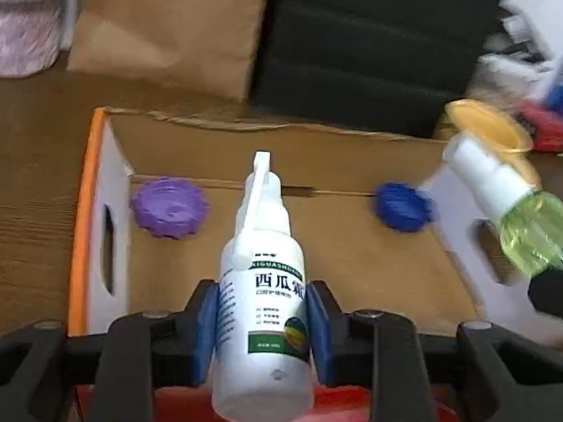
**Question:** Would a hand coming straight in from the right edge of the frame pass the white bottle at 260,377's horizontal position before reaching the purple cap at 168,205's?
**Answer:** Yes.

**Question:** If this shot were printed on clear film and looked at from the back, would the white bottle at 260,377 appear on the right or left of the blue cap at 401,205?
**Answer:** Right.

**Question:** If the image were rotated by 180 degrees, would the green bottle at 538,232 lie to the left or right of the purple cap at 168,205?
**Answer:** Left.

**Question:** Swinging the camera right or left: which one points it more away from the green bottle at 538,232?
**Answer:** Left.

